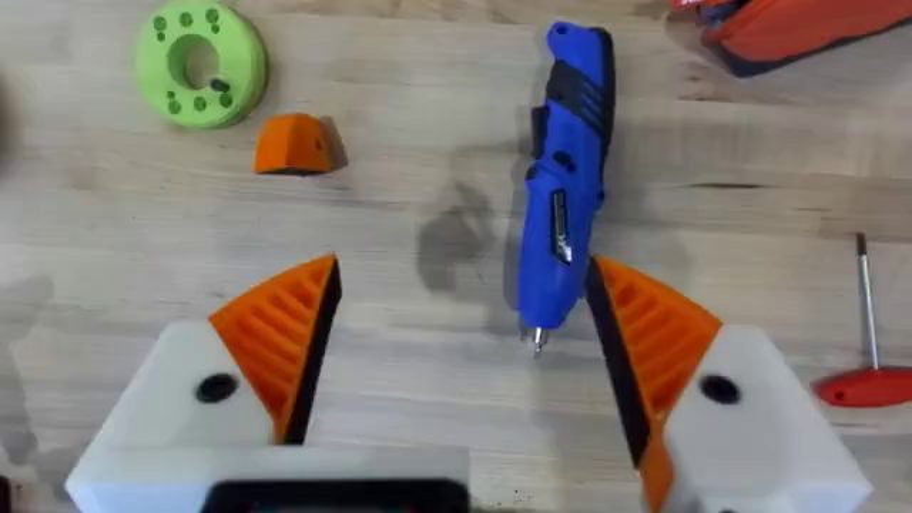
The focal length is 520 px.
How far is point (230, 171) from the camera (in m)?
0.391
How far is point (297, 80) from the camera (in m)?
0.380
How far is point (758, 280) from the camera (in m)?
0.380
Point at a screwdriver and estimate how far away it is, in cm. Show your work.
Position in the image: (566, 187)
Endpoints: (543, 342), (584, 28)
Size in pixels = sqrt((584 - 543)^2 + (342 - 28)^2) = 317 px
Physical size: about 21.2 cm
Distance = focal length * physical size / size in pixels = 520 * 21.2 / 317 = 34.8 cm
